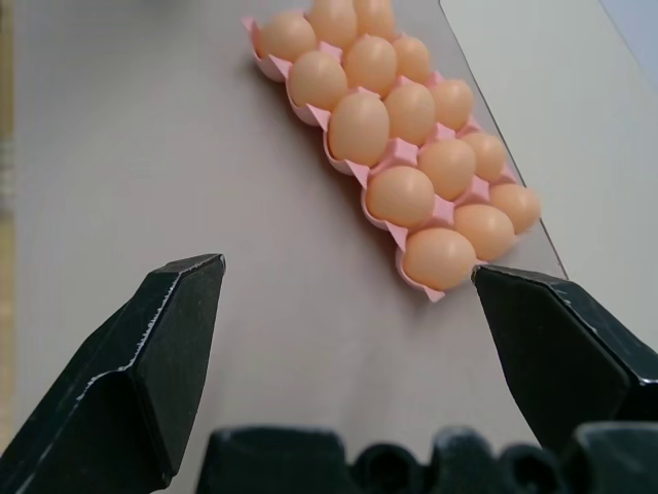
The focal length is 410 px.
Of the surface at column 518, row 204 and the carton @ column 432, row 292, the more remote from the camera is the surface at column 518, row 204.
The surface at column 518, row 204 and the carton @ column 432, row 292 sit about 10.2 cm from each other.
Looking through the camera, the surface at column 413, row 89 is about 28.3 cm away.
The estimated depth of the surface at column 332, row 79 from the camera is 26.5 cm.
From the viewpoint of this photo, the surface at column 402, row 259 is 25.1 cm away.
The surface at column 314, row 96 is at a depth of 26.1 cm.
